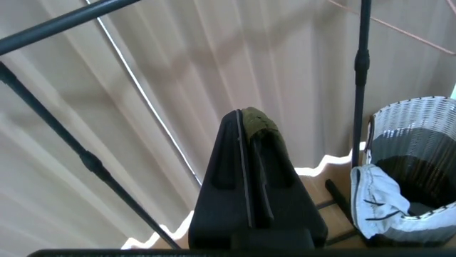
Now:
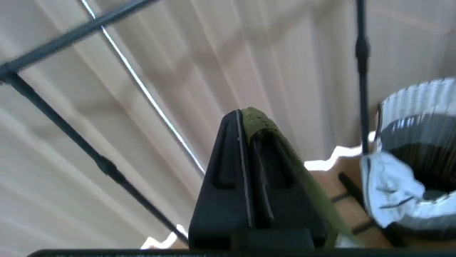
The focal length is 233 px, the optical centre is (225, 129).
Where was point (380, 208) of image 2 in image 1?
[366, 219]
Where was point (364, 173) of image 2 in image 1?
[353, 184]
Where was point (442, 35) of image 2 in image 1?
[435, 52]
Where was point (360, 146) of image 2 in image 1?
[349, 156]
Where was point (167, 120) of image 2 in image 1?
[158, 116]
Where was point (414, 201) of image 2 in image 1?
[399, 215]
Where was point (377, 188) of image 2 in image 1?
[364, 200]
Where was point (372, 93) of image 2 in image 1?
[365, 105]
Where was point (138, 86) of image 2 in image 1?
[131, 80]
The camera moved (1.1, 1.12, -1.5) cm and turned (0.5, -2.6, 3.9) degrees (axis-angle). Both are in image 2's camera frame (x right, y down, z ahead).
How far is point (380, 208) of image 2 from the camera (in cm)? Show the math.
In image 1: (366, 219)
Lens distortion: small
Corrected for the turn = (366, 219) rotated by (-0.5, 2.6, -3.9) degrees = (388, 214)
Shift in x = 388 - 380 = 8 px, too small to triangulate
Depth ≈ 63.1 cm
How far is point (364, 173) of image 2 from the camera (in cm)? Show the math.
In image 1: (353, 184)
Lens distortion: small
Corrected for the turn = (353, 184) rotated by (-0.5, 2.6, -3.9) degrees = (371, 178)
Shift in x = 371 - 364 = 7 px, too small to triangulate
Depth ≈ 64.8 cm
